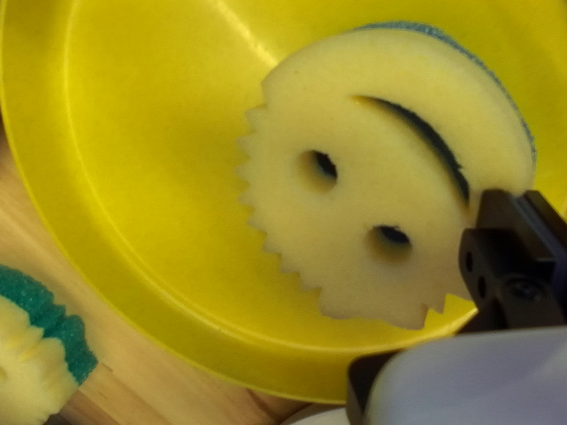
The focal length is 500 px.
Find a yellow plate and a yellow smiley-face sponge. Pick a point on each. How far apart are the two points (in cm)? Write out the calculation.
Yellow plate: pixel (143, 142), depth ≈ 22.6 cm
Yellow smiley-face sponge: pixel (367, 177), depth ≈ 15.9 cm
Offset across the image ≈ 9.7 cm
Depth offset = 22.6 − 15.9 = 6.7 cm
Straight-line distance = √(offset across the image² + depth offset²) = √(9.7² + 6.7²) = 11.8 cm
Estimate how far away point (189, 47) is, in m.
0.202
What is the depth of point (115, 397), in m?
0.321
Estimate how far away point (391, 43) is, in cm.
13.7
